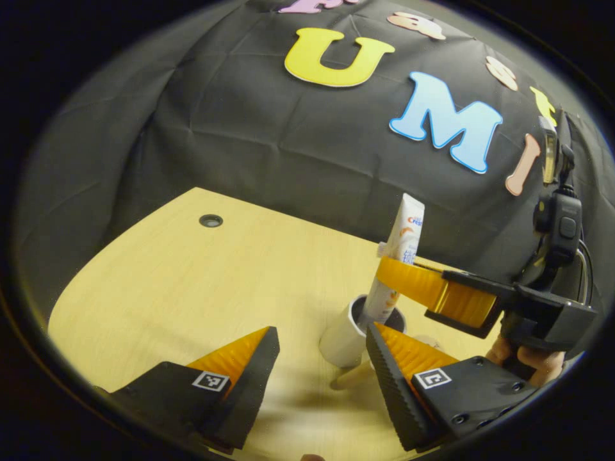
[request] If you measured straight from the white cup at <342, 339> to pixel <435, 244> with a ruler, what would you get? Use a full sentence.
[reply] Pixel <435, 244> lies at a distance from the white cup at <342, 339> of about 65 cm.
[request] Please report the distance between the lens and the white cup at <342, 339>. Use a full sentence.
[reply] Looking through the camera, the white cup at <342, 339> is about 20 cm away.
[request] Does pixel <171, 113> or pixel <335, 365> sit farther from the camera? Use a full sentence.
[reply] Measured from the camera, the farther of pixel <171, 113> and pixel <335, 365> is pixel <171, 113>.
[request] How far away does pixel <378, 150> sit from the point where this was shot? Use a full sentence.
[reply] From where the picture was taken, pixel <378, 150> is about 55 cm away.
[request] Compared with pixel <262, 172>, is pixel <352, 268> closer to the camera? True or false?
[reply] True
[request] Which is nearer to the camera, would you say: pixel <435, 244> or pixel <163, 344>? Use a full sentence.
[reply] Looking at pixel <435, 244> and pixel <163, 344>, the camera sits closer to pixel <163, 344>.
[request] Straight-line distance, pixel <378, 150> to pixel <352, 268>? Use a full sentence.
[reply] In the real scene, pixel <378, 150> and pixel <352, 268> are separated by 40 cm, point to point.
